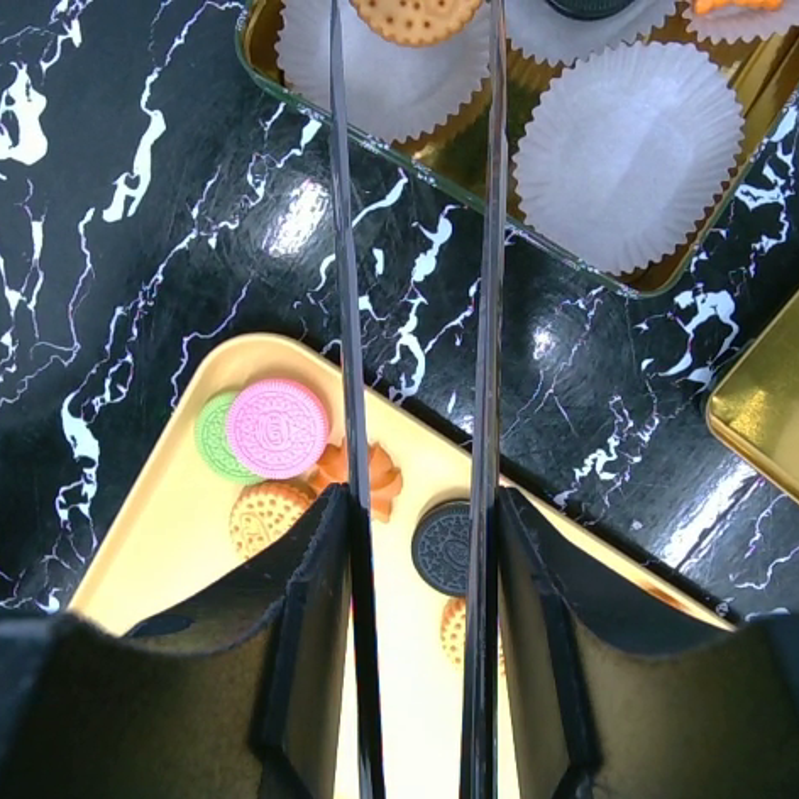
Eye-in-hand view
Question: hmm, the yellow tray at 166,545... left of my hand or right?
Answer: left

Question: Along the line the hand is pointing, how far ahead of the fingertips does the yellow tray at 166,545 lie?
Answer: around 7.9 cm

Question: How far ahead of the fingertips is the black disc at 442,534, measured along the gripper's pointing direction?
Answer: around 7.0 cm

